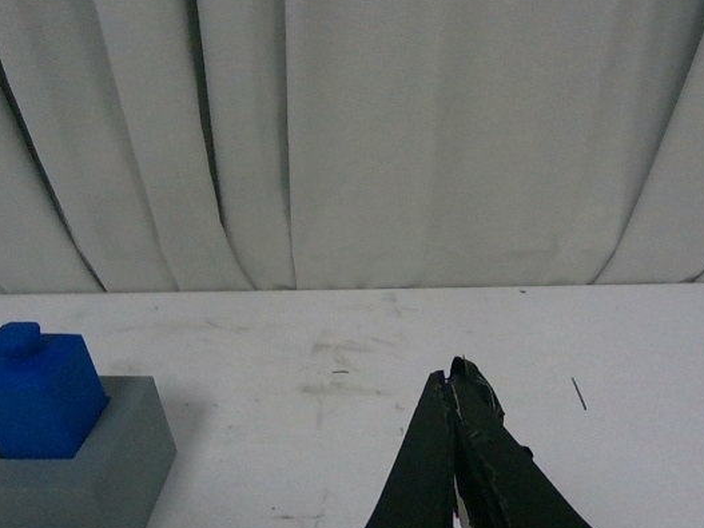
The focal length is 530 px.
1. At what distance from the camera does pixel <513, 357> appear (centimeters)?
49.9 centimeters
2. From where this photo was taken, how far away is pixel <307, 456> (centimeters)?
41.2 centimeters
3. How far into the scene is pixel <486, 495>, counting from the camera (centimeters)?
7.0 centimeters
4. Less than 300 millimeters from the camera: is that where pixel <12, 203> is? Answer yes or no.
no
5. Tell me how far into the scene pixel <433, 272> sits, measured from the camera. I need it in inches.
22.8 inches
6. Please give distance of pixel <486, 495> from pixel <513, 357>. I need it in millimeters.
453 millimeters
